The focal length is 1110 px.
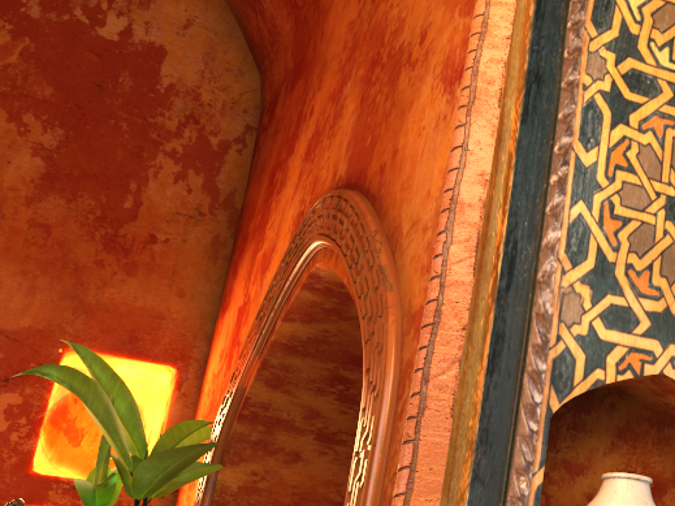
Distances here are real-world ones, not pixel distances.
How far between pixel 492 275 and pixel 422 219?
599mm

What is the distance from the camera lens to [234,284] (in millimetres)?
6725

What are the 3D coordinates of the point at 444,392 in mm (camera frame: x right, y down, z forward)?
(262, 337, 2709)

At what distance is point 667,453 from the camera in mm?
3116

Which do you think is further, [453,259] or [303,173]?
[303,173]

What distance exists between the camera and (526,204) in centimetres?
288

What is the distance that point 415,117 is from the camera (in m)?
3.72

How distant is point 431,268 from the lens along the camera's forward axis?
10.1 feet

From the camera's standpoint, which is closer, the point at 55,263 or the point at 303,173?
the point at 303,173

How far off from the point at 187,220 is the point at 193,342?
753 mm

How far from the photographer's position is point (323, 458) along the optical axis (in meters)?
5.71

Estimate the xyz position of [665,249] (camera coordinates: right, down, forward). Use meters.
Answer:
(0.89, -0.01, 2.96)

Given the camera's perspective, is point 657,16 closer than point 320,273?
Yes

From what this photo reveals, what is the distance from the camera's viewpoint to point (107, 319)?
22.8 feet

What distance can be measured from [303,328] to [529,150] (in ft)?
7.84

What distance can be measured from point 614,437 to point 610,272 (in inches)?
20.3

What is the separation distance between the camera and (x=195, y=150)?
732 centimetres

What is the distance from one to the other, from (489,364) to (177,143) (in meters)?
4.84

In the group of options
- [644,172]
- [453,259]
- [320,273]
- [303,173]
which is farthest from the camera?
[303,173]

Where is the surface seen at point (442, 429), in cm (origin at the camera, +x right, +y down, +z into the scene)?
(26, 42, 268)

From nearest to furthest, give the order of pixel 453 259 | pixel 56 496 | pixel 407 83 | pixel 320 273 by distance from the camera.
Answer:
pixel 453 259, pixel 407 83, pixel 320 273, pixel 56 496

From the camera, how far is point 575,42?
3.05 metres

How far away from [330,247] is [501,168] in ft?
5.40
